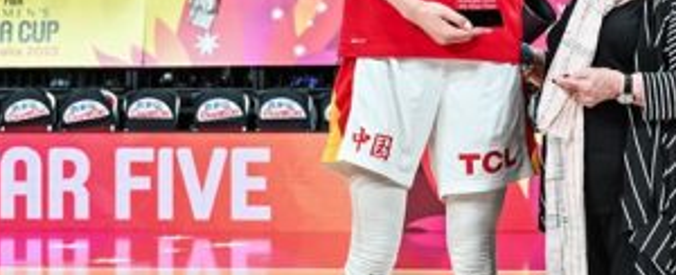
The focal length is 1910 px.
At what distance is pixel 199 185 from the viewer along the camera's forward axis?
43.2 feet

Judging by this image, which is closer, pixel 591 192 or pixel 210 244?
pixel 591 192

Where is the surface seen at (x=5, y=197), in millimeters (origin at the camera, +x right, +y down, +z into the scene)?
(-2336, 420, 13382)

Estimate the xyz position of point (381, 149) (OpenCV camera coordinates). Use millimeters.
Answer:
(104, 29, 4537)

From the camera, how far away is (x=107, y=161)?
13.3m

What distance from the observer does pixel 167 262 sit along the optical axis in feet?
36.2

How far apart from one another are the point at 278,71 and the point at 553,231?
9615 millimetres

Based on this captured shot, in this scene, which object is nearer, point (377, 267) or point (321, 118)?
point (377, 267)

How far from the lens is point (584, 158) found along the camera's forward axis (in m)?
4.39

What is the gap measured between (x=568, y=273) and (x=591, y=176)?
0.75ft

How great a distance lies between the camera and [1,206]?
13.4 metres

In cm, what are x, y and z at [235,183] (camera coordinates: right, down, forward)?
(-71, 32, 1316)

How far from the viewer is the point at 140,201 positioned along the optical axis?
43.5 feet

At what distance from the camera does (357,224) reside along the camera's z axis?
4675mm

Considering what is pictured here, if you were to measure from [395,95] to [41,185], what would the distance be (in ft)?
29.9

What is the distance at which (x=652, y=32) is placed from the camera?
14.3ft

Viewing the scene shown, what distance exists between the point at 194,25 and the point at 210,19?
125 millimetres

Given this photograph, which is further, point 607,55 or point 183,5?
point 183,5

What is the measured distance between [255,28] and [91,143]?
4.74 feet

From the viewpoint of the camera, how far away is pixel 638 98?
14.0 feet

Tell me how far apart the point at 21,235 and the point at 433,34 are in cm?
895
